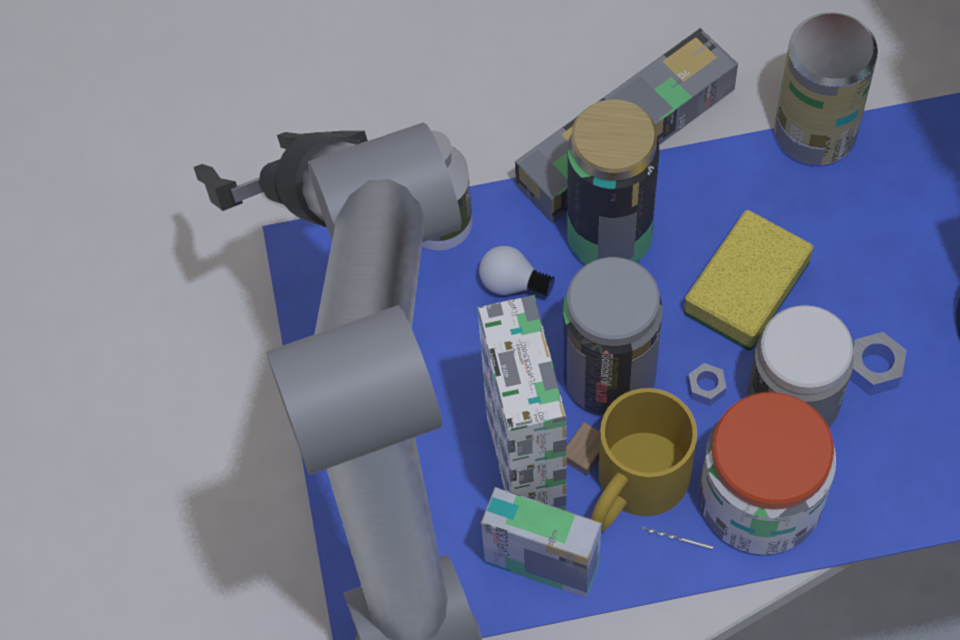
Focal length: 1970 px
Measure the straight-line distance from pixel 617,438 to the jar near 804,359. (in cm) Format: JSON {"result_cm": 16}
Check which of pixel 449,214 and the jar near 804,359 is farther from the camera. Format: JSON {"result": "jar near 804,359"}
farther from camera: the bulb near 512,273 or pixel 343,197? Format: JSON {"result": "bulb near 512,273"}
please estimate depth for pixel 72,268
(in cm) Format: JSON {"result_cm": 154}
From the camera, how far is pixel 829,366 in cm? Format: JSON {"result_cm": 137}
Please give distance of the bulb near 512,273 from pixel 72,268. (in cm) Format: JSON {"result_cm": 35}
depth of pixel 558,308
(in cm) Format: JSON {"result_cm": 151}
